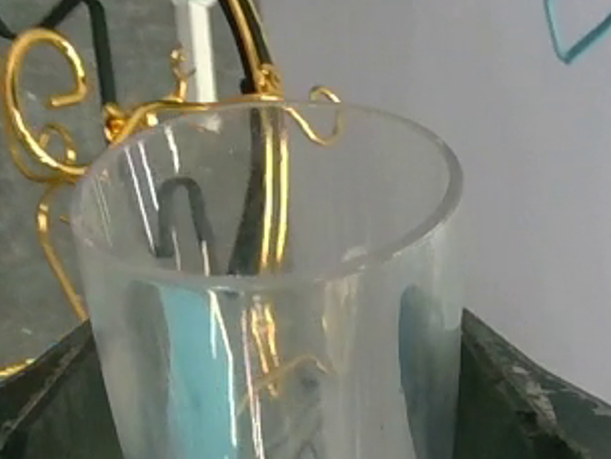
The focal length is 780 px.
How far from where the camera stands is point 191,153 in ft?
0.45

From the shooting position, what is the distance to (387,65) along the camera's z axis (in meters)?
0.91

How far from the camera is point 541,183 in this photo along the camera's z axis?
843 mm

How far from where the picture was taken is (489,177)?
868 mm

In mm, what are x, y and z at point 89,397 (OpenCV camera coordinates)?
(-30, 23, 107)

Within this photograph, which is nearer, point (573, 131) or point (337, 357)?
point (337, 357)

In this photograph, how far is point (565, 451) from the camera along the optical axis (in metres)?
0.08

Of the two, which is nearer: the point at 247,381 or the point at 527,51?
the point at 247,381

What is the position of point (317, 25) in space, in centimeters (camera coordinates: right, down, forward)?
(1.4, -24.8, 94.3)

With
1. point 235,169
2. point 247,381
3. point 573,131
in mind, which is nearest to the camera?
point 247,381

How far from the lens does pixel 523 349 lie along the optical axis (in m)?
0.87

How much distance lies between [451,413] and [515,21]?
79.4 cm

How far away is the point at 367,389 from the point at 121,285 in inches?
1.38

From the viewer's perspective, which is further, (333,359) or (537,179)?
(537,179)

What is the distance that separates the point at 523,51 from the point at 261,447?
0.80 metres

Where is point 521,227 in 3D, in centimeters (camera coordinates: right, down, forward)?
(23.6, -0.2, 85.7)

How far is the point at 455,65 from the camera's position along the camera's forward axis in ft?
2.87

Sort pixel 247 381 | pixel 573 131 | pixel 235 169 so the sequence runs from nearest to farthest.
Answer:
pixel 247 381, pixel 235 169, pixel 573 131

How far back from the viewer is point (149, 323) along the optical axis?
0.10 metres

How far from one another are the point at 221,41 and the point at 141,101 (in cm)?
17.5

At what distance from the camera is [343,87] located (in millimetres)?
937

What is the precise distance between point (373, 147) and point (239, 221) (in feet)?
0.09

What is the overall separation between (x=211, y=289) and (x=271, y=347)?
11 millimetres
